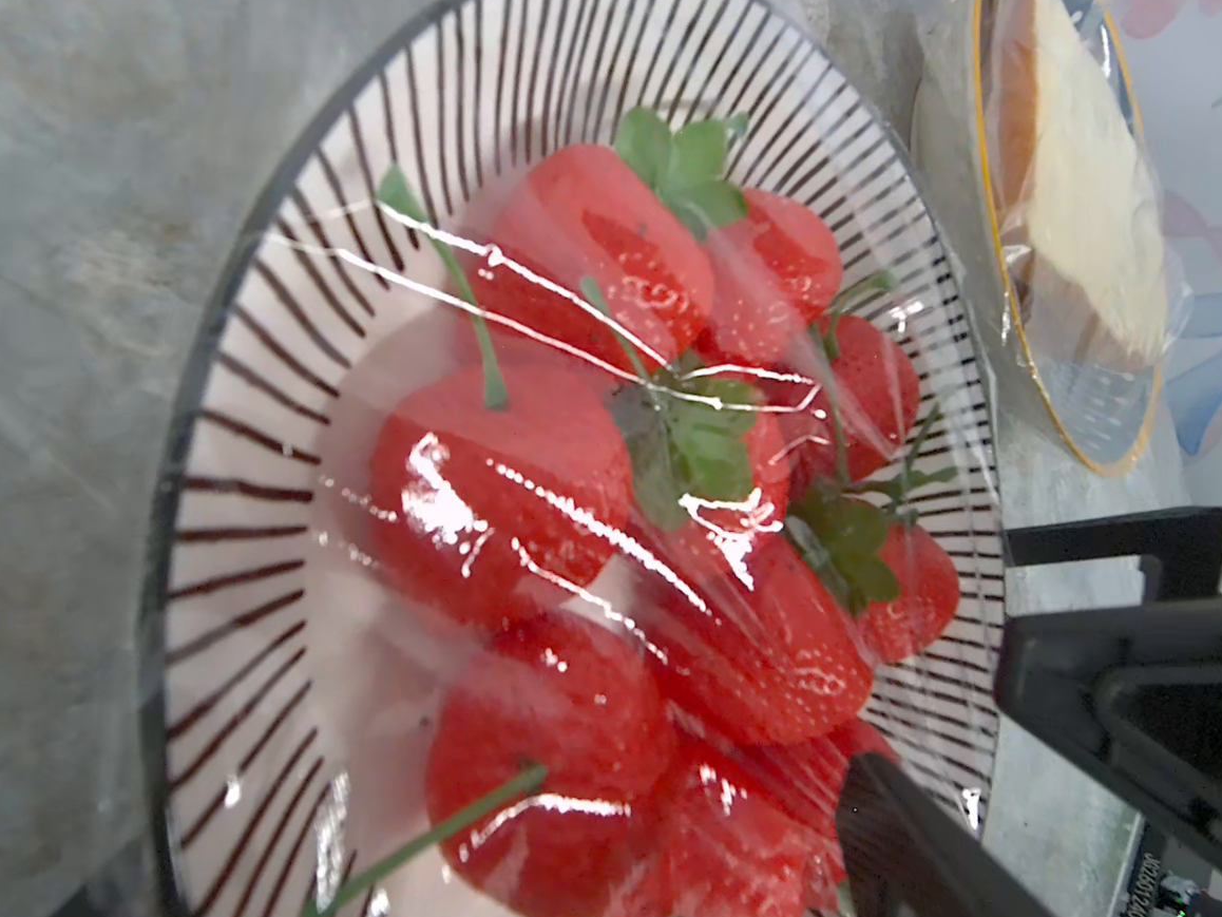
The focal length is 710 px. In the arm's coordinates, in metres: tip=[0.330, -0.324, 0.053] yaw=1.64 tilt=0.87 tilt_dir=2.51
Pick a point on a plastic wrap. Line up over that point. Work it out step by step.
Plastic wrap: at (580, 505)
Spot straight below the gripper: (556, 779)
Gap right in the picture ≈ -0.002 m
Gap up in the picture ≈ 0.033 m
Picture right, in the arm's axes = (cos(yaw), sin(yaw)) = (cos(1.64), sin(1.64)) = (-0.069, 0.998)
Picture up, in the arm's axes = (-sin(yaw), cos(yaw)) = (-0.998, -0.069)
Move = gap right × picture right + gap up × picture up = -0.002 × (-0.069, 0.998) + 0.033 × (-0.998, -0.069) = (-0.033, -0.004) m
Goal = tip + move = (0.330, -0.324) + (-0.033, -0.004) = (0.297, -0.328) m
Length of the move = √((-0.033)² + (-0.004)²) = 0.033 m
Lined up before the move (within 0.02 m)? 0.033 ≥ 0.02, so no
